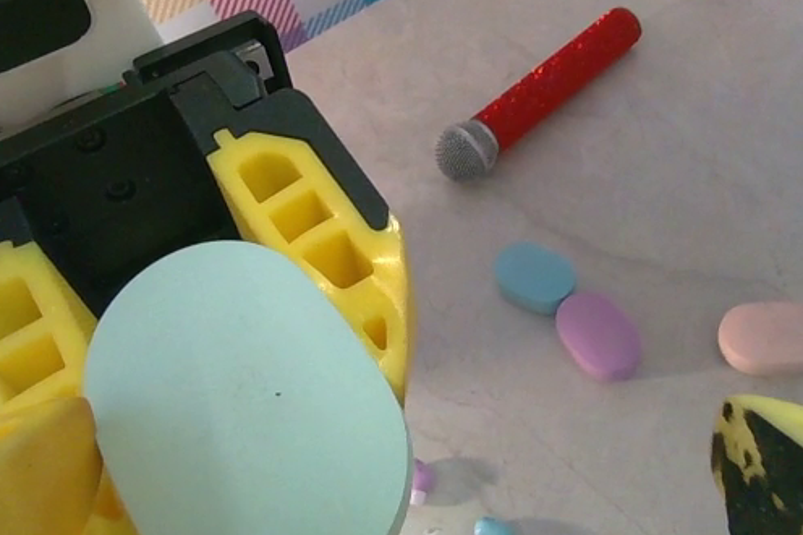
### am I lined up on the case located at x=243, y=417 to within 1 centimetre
Nope

